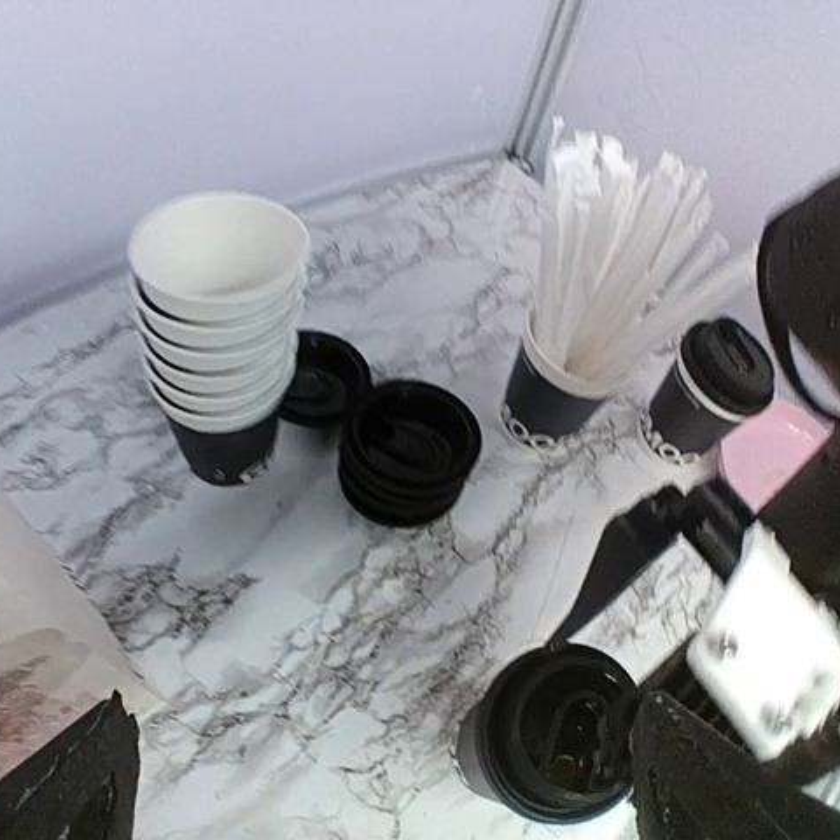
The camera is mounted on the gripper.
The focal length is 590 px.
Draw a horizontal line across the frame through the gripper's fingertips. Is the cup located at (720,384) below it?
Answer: no
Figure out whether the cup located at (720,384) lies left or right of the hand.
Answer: right
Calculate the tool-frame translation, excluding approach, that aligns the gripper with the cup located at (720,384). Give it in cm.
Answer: 25 centimetres right; 4 centimetres down
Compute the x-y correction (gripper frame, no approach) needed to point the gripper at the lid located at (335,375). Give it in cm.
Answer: 4 centimetres left; 7 centimetres down
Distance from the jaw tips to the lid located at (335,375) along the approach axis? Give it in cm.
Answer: 39 centimetres
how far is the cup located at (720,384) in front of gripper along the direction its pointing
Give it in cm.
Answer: 30 centimetres
